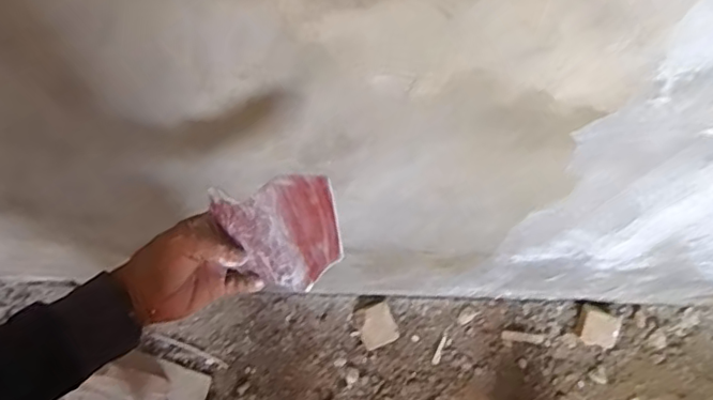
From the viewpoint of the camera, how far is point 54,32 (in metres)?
0.491

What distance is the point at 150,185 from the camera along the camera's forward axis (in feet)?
2.630

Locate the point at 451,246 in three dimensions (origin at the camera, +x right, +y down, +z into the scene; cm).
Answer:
(16.6, 8.2, 106.8)

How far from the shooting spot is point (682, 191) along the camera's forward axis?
2.692ft

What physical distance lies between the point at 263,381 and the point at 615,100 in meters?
1.092

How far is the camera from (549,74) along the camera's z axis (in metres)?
0.545

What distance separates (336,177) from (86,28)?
35.0 cm

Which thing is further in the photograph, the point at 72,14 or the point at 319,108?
the point at 319,108

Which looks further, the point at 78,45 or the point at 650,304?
the point at 650,304

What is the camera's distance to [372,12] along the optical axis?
46.1 centimetres

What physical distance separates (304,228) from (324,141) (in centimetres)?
15.9

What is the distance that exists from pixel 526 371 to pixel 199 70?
4.115ft

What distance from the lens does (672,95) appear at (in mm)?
579

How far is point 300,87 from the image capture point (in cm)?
56.6

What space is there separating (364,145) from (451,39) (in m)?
0.213

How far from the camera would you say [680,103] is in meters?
0.590

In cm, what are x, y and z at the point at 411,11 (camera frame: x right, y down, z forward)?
(4.2, -14.3, 46.0)

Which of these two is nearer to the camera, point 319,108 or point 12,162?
point 319,108

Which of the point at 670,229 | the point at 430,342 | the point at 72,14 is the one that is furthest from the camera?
the point at 430,342

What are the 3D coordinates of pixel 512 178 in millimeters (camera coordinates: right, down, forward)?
(200, -28, 784)

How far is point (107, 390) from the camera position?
4.266 ft

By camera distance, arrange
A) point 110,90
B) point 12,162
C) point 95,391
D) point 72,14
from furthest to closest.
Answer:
point 95,391 > point 12,162 > point 110,90 > point 72,14

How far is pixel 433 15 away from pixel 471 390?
121.2 centimetres
